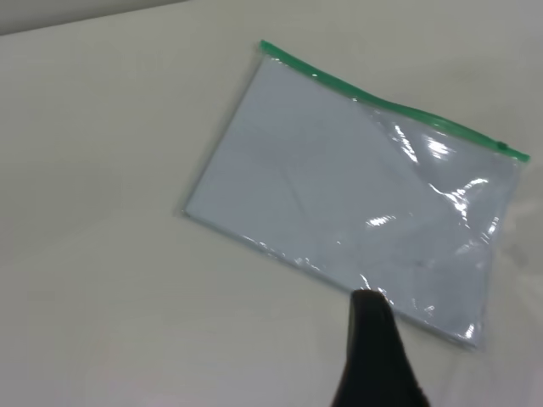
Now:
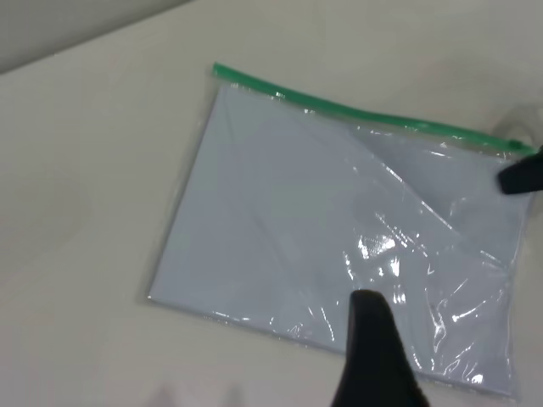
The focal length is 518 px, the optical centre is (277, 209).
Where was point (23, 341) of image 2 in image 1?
[77, 228]
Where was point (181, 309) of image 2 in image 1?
[210, 229]
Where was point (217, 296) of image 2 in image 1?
[240, 224]
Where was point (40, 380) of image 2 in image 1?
[87, 261]
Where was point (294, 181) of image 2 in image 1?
[317, 145]
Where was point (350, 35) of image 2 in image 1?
[381, 37]
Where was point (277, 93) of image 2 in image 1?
[314, 74]
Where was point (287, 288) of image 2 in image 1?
[299, 229]
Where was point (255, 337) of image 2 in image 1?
[268, 262]
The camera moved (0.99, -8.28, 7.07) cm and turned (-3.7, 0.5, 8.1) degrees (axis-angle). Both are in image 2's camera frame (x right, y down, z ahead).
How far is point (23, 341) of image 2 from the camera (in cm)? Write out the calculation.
Match in image 1: (77, 228)
Lens distortion: small
Corrected for the turn = (77, 228) rotated by (3.7, -0.5, -8.1) degrees = (75, 223)
Parallax in y = 223 − 341 = -118 px
Pixels from centre = 223 − 209 = 14 px
Depth = (focal length × move down − pixels from centre × move ahead) ÷ parallax = (518 × (-8.28) − 14 × 7.07) ÷ (-118) = (-4289.04 − 98.98) ÷ (-118) = -4388.02 ÷ (-118) = 37.2 cm
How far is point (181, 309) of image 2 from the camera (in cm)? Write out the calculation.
Match in image 1: (210, 229)
Lens distortion: small
Corrected for the turn = (210, 229) rotated by (3.7, -0.5, -8.1) degrees = (207, 205)
Parallax in y = 205 − 309 = -104 px
Pixels from centre = 205 − 209 = -4 px
Depth = (focal length × move down − pixels from centre × move ahead) ÷ parallax = (518 × (-8.28) − (-4) × 7.07) ÷ (-104) = (-4289.04 − (-28.28)) ÷ (-104) = -4260.76 ÷ (-104) = 41.0 cm
